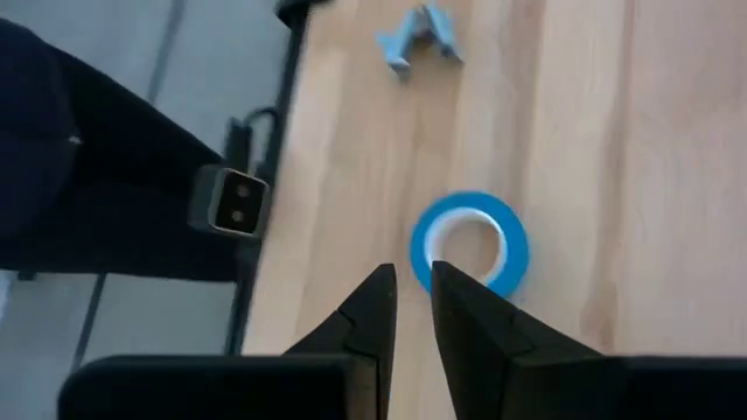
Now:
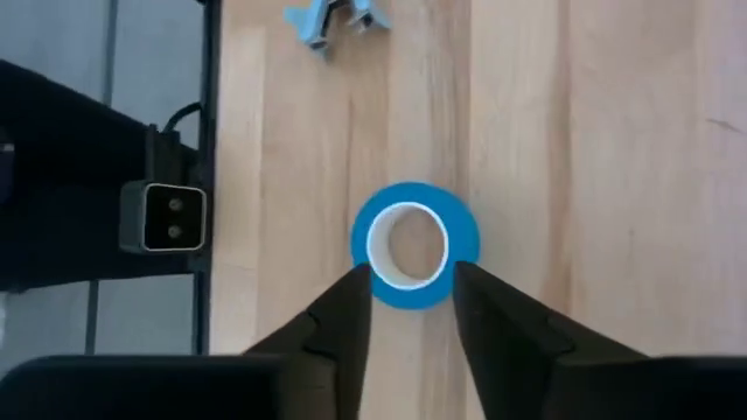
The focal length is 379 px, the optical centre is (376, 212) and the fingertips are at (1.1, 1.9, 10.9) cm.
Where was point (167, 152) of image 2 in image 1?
[241, 144]
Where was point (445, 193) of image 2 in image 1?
[503, 204]
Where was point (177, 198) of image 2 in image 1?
[245, 186]
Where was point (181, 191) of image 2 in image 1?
[249, 181]
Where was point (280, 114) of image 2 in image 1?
[351, 127]
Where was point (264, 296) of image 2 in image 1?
[309, 293]
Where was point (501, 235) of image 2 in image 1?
[550, 250]
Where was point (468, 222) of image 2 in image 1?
[524, 233]
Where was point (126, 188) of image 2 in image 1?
[204, 169]
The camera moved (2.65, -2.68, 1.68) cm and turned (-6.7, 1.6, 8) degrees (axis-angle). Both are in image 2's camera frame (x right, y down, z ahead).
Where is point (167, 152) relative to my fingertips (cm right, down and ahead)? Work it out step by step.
Match in image 1: (241, 144)
Lens distortion: small
Corrected for the turn = (241, 144) rotated by (6.7, -1.6, -8) degrees = (214, 117)
Shift in x = 214 - 167 = 47 px
Pixels from centre = 214 - 376 = -162 px
Depth = (focal length × move right - pixels from centre × move ahead) / shift = (379 × 2.65 - (-162) × 1.68) / 47 = (1004.35 - (-272.16)) / 47 = 1276.51 / 47 = 27.2 cm
Right of the camera ≈ -15.2 cm
Down from the camera ≈ -4.3 cm
From the fingertips = (right, down, depth) - fingertips = (-15.2, -4.3, 27.2) - (1.1, 1.9, 10.9) = (-16.3, -6.2, 16.3) cm
Would the fingertips close on that exact spot? no
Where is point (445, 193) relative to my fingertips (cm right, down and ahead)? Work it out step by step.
Match in image 1: (503, 204)
Lens distortion: small
Corrected for the turn = (503, 204) rotated by (6.7, -1.6, -8) degrees = (487, 143)
Shift in y = 143 - 193 = -50 px
Pixels from centre = 143 - 212 = -69 px
Depth = (focal length × move down - pixels from centre × move ahead) / shift = (379 × (-2.68) - (-69) × 1.68) / (-50) = (-1015.72 - (-115.92)) / (-50) = -899.8 / (-50) = 18.0 cm
Right of the camera = (x - centre x) × depth / focal length = (445 - 376) × 18.0 / 379 = 3.3 cm
Down from the camera = (y - centre y) × depth / focal length = (193 - 212) × 18.0 / 379 = -0.9 cm
From the fingertips = (right, down, depth) - fingertips = (3.3, -0.9, 18.0) - (1.1, 1.9, 10.9) = (2.2, -2.8, 7.1) cm
Would the fingertips close on that exact spot? no
